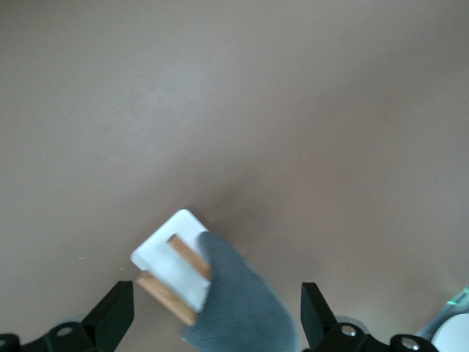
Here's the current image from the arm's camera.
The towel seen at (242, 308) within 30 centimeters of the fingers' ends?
yes
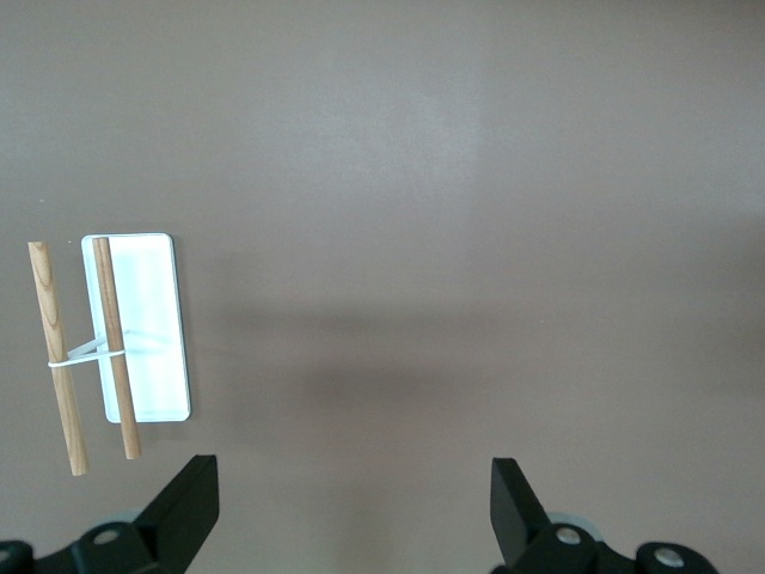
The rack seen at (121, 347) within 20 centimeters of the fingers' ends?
no
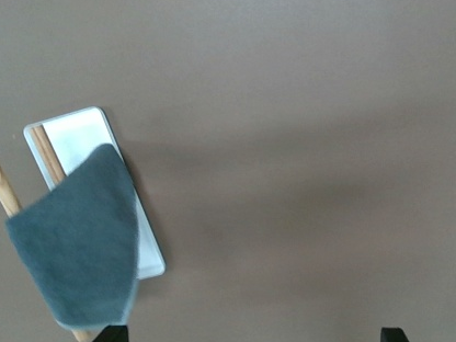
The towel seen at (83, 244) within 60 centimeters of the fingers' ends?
yes
